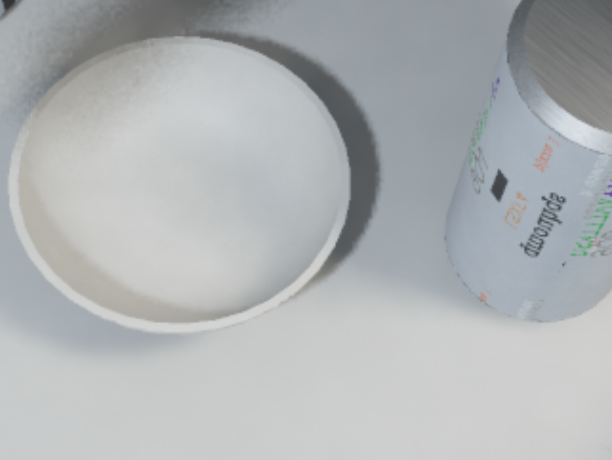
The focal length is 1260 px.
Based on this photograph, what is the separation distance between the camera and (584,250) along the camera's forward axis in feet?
1.277

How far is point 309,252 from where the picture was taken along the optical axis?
0.431 metres

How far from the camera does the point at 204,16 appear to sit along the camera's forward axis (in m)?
0.496

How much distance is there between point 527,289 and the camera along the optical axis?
419 mm

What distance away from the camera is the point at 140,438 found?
0.417m

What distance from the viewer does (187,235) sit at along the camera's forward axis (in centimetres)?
44.8

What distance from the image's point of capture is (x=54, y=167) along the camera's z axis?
44.4 centimetres
